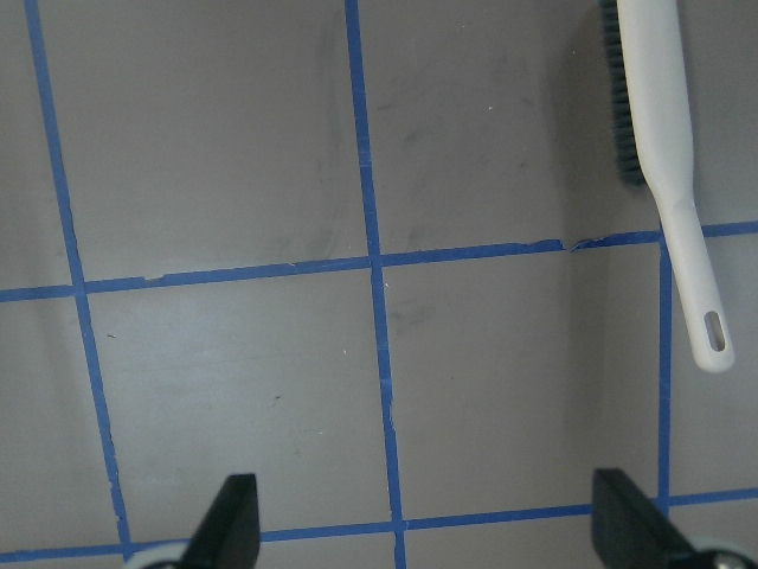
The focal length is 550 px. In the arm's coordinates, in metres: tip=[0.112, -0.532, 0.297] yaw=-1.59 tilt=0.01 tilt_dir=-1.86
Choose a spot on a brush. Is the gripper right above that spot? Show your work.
Brush: pixel (641, 29)
Going straight down, the gripper lands at: (394, 318)
Error right in the image ~ 0.170 m
Error up in the image ~ 0.204 m
Image right, in the arm's axes = (cos(yaw), sin(yaw)) = (cos(-1.59), sin(-1.59)) = (-0.019, -1.000)
Image up, in the arm's axes = (-sin(yaw), cos(yaw)) = (1.000, -0.019)
Move = error right * image right + error up * image up = 0.170 * (-0.019, -1.000) + 0.204 * (1.000, -0.019) = (0.201, -0.174) m
Goal = tip + move = (0.112, -0.532) + (0.201, -0.174) = (0.313, -0.706) m
Length of the move = sqrt(0.201**2 + (-0.174)**2) = 0.266 m
Lined up (within 0.02 m)? 0.266 >= 0.02, so no
